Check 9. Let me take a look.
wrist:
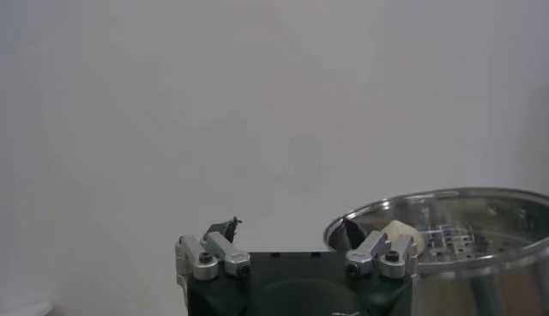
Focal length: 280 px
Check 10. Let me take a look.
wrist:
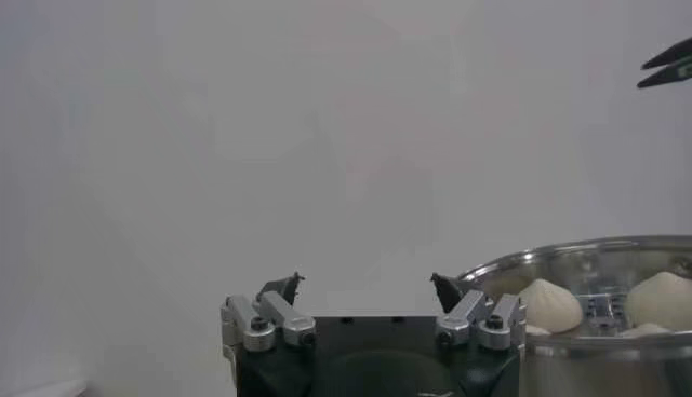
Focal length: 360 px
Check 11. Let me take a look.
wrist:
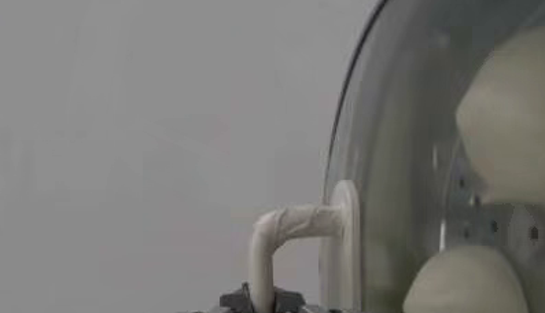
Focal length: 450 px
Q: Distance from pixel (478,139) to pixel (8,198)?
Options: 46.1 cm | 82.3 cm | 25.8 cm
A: 46.1 cm
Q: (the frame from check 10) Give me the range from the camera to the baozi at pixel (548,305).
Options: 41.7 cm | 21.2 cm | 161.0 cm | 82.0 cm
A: 41.7 cm
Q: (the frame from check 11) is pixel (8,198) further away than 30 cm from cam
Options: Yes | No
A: Yes
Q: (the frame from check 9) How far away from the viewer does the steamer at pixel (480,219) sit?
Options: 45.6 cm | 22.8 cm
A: 45.6 cm
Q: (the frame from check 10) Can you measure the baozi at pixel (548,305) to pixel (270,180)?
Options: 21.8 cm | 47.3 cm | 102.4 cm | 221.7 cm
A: 47.3 cm
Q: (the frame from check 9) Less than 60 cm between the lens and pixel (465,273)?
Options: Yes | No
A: Yes
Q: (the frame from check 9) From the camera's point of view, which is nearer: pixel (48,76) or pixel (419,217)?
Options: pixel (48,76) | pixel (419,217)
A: pixel (419,217)
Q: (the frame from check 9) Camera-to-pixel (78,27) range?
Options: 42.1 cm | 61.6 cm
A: 61.6 cm
